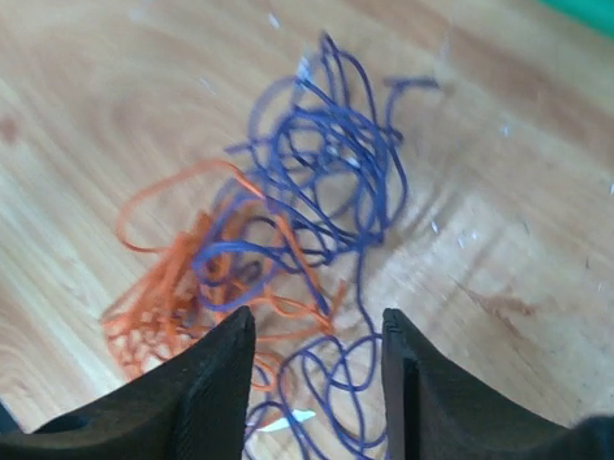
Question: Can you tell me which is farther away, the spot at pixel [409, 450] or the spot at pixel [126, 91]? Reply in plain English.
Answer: The spot at pixel [126, 91] lies farther out.

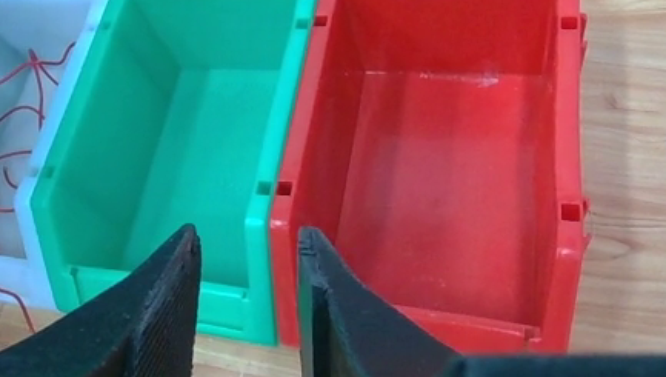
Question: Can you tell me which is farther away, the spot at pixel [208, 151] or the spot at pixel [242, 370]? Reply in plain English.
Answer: The spot at pixel [208, 151] lies farther out.

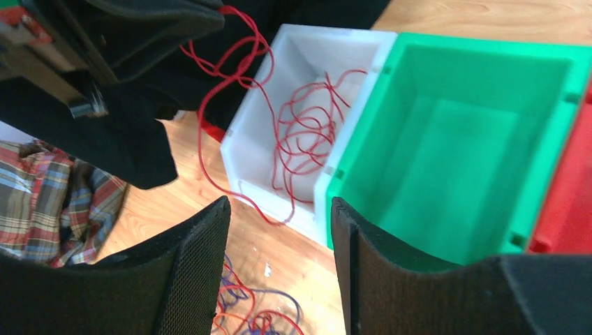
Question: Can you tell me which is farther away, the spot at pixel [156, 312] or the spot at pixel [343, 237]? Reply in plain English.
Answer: The spot at pixel [343, 237] lies farther out.

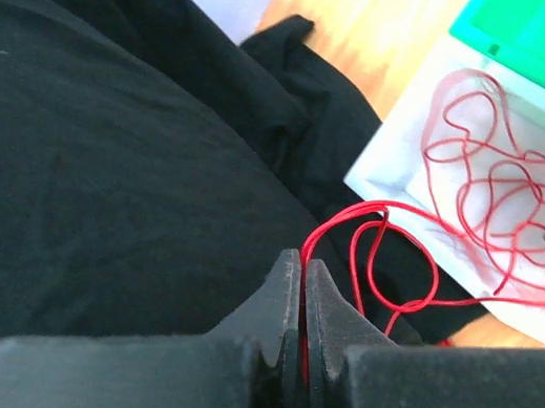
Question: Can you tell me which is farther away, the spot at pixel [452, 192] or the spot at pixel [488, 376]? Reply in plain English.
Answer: The spot at pixel [452, 192] lies farther out.

